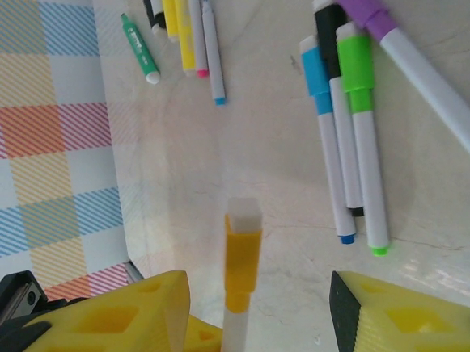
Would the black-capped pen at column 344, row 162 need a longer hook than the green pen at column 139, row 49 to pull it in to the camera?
No.

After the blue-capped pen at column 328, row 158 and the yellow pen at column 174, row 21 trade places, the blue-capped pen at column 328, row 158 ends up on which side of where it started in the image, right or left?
Left.

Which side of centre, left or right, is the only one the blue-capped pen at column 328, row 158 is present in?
Right.

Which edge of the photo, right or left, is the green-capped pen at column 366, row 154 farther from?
Left.

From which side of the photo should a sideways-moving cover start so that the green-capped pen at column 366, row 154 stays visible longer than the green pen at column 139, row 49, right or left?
Left.

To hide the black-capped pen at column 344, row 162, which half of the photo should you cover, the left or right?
Right.

